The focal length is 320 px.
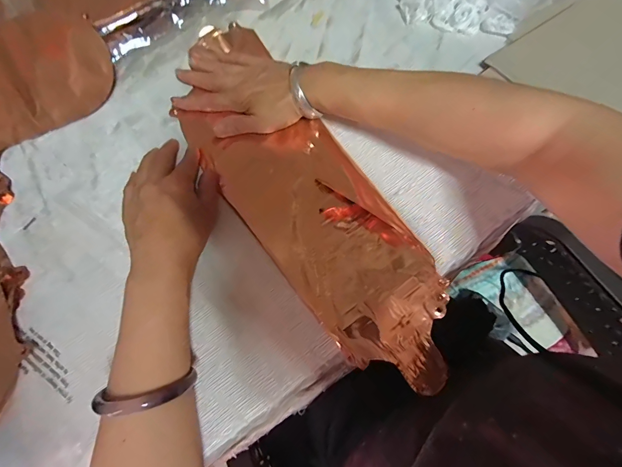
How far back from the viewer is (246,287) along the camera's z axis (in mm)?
313

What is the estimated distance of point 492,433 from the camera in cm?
23.5

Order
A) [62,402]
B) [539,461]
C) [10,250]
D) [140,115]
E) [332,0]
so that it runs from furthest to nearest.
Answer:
[332,0] > [140,115] > [10,250] > [62,402] > [539,461]

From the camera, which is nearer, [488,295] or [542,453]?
[542,453]

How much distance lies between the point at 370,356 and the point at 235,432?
13.1 cm

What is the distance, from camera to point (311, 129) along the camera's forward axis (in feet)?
1.199

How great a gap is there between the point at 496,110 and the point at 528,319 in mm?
447

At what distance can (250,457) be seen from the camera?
37.5 cm

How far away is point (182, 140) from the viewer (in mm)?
356

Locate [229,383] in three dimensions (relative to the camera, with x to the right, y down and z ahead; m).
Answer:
(-0.071, 0.129, 0.279)

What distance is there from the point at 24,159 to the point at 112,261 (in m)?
0.156

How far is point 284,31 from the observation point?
0.402 metres

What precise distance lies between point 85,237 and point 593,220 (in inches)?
16.94

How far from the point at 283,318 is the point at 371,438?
191 millimetres

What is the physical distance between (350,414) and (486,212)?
284 mm

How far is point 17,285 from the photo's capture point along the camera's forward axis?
29.5cm

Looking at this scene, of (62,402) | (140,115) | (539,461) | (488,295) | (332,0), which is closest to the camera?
(539,461)

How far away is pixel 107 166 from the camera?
1.117 feet

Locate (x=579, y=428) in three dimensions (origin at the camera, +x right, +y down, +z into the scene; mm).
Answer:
(164, 119, 205)

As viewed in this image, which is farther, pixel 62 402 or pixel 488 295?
pixel 488 295

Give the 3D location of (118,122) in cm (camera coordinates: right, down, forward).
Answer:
(-21.8, -12.5, 35.4)

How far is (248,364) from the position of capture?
0.285m

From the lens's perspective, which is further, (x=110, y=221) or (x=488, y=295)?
(x=488, y=295)
